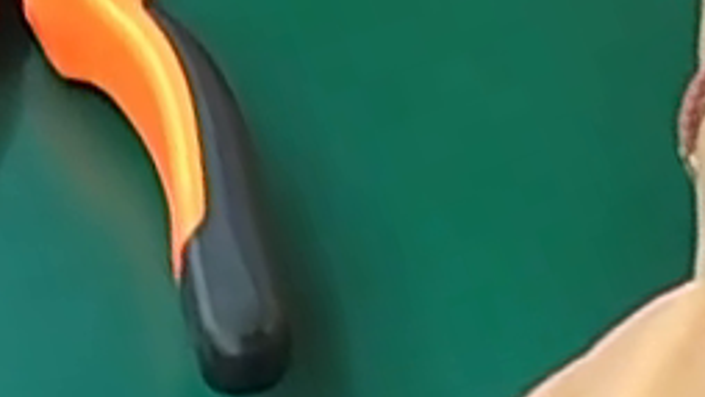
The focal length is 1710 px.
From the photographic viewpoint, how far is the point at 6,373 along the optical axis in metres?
0.235

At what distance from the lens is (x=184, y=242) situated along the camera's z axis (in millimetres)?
218

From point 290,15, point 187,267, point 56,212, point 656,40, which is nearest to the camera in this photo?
point 187,267

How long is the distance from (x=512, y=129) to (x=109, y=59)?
0.824ft

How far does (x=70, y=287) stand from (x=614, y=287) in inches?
12.67

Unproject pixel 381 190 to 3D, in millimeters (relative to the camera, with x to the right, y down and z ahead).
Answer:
(8, -2, 493)

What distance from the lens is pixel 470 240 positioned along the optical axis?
1.711 ft

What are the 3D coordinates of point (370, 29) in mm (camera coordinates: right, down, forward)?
(5, -44, 447)

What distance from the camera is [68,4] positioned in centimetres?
26.9

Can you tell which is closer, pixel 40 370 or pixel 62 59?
pixel 40 370

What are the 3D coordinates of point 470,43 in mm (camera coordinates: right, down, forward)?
(33, -43, 470)

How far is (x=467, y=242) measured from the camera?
1.709 ft

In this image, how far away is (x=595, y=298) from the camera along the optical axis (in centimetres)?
54.9

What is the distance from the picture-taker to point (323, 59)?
17.59 inches

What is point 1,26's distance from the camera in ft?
0.949

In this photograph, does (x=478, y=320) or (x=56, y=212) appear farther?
(x=478, y=320)

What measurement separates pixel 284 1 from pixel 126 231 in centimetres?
16.5

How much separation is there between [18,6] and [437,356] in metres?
0.268

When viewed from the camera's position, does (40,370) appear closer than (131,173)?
Yes

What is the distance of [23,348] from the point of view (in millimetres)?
240

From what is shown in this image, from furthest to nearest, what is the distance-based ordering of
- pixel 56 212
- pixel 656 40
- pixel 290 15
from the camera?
1. pixel 656 40
2. pixel 290 15
3. pixel 56 212
